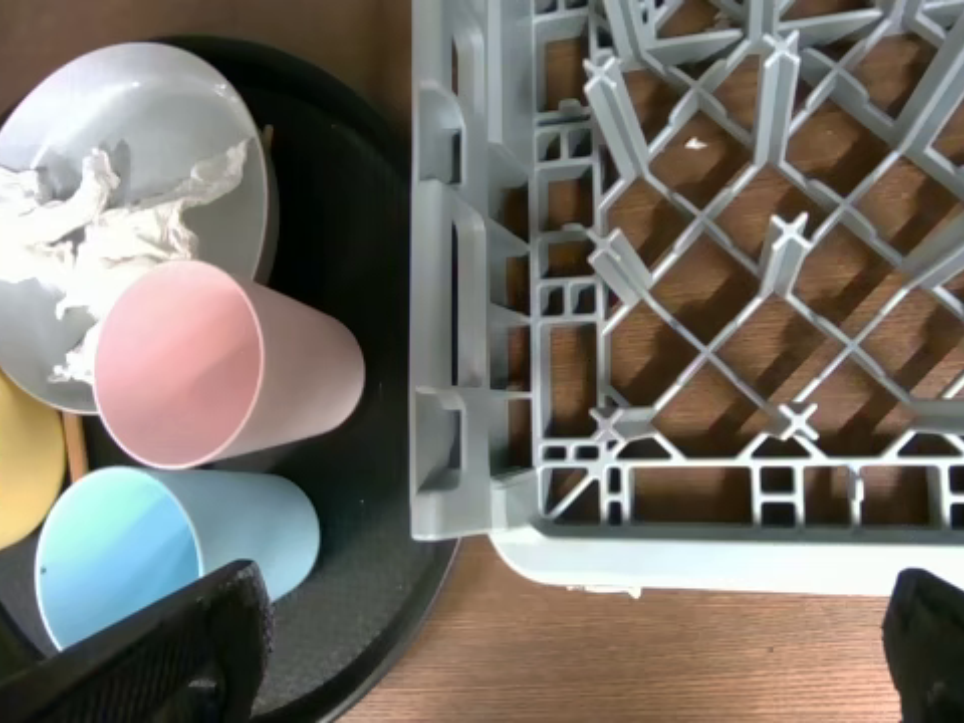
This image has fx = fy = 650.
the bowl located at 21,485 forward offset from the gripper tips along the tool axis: 19.4cm
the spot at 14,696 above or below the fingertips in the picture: below
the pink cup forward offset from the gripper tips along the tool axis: 17.6cm
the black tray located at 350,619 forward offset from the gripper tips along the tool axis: 15.7cm
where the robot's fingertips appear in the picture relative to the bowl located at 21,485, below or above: below
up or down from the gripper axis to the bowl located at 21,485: down
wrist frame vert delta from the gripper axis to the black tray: down by 17.0cm
